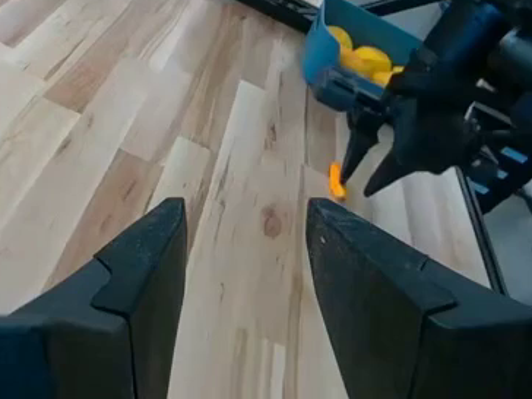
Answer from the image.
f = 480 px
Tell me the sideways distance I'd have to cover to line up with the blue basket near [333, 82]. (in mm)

Right: 98 mm.

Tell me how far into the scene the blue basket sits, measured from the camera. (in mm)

414 mm.

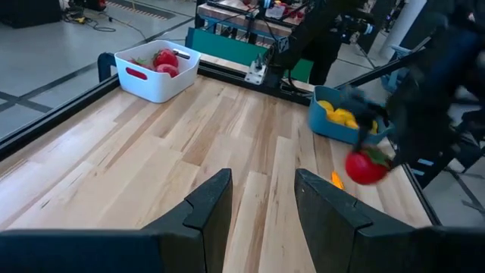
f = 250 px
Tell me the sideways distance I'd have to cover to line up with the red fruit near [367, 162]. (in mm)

Right: 181 mm.

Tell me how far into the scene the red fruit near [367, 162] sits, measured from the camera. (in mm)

378 mm.

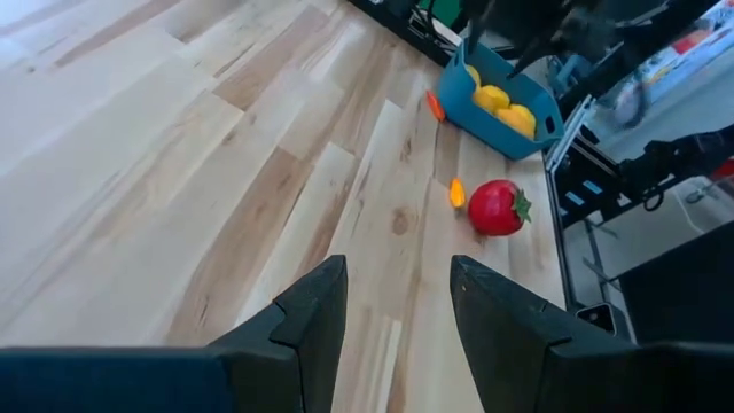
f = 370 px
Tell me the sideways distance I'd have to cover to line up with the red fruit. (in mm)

Right: 136 mm.

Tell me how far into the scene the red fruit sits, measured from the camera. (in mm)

423 mm.

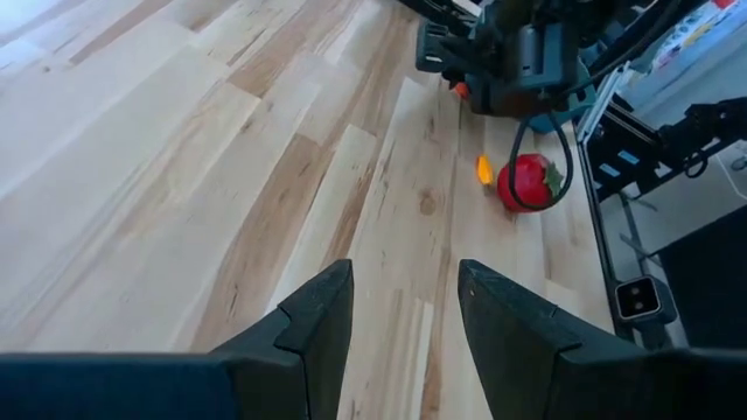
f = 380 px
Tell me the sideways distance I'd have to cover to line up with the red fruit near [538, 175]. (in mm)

Right: 164 mm.

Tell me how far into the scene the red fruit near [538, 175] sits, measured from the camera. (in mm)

406 mm.

